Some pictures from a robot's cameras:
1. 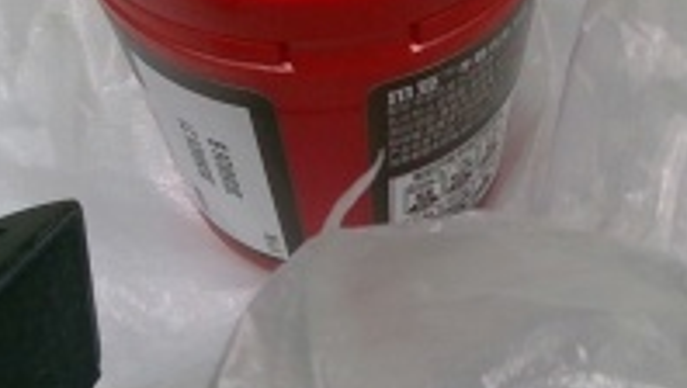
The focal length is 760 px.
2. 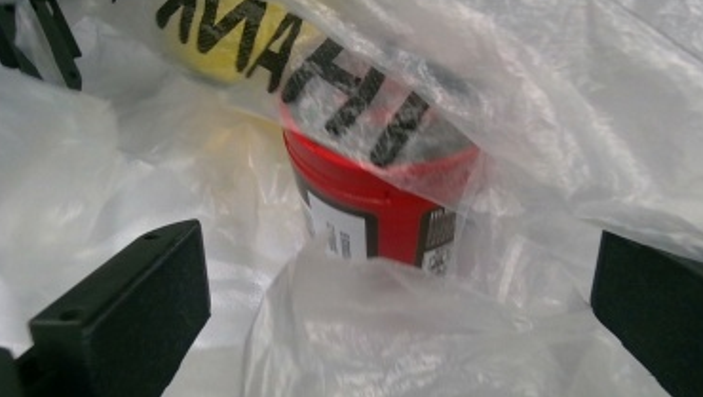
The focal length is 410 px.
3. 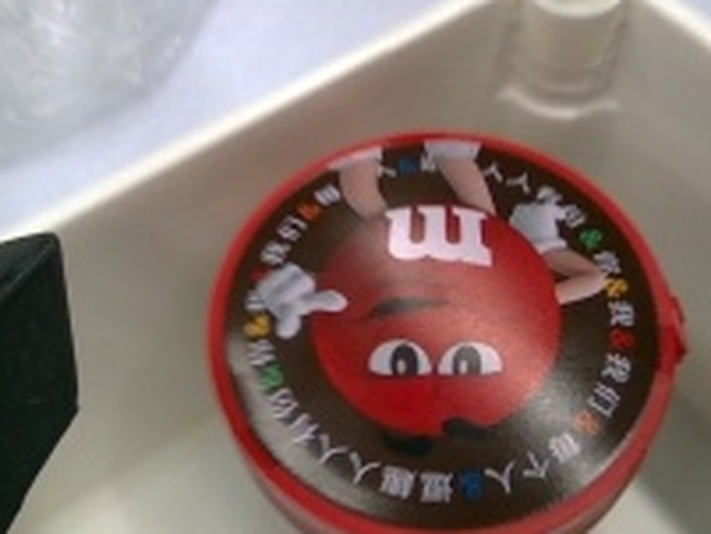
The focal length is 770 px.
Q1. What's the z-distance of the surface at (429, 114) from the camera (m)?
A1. about 0.146 m

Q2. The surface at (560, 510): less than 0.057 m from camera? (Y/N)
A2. N

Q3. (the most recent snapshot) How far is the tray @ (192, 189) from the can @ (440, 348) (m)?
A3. about 0.050 m

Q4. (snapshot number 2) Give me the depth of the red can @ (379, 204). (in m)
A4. about 0.109 m

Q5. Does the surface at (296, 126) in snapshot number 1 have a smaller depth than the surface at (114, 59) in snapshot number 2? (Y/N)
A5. Y

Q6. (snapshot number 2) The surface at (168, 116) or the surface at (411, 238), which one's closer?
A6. the surface at (411, 238)

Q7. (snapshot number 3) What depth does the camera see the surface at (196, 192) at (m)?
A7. about 0.127 m

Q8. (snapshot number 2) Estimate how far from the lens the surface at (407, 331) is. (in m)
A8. about 0.124 m

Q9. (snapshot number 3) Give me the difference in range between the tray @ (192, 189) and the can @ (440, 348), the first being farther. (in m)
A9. about 0.023 m

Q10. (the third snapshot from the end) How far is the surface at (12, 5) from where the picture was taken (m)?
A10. about 0.176 m

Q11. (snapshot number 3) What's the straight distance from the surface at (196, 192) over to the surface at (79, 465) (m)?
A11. about 0.072 m

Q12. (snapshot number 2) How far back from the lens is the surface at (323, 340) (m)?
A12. about 0.126 m

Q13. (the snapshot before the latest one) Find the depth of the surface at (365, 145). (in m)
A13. about 0.104 m

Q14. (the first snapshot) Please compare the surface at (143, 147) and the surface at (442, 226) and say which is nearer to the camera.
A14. the surface at (442, 226)

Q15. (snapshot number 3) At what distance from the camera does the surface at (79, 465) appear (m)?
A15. about 0.164 m

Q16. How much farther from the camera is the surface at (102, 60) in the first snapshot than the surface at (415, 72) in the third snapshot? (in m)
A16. 0.030 m

